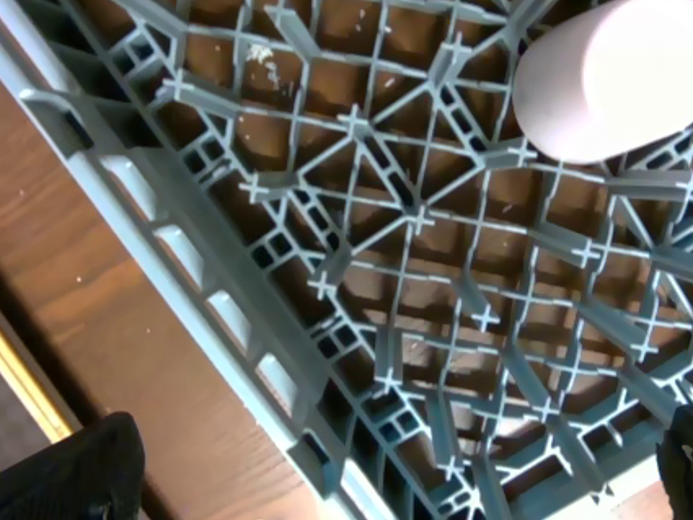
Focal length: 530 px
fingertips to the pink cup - Right: 0.089 m; up: 0.053 m; forward: 0.150 m
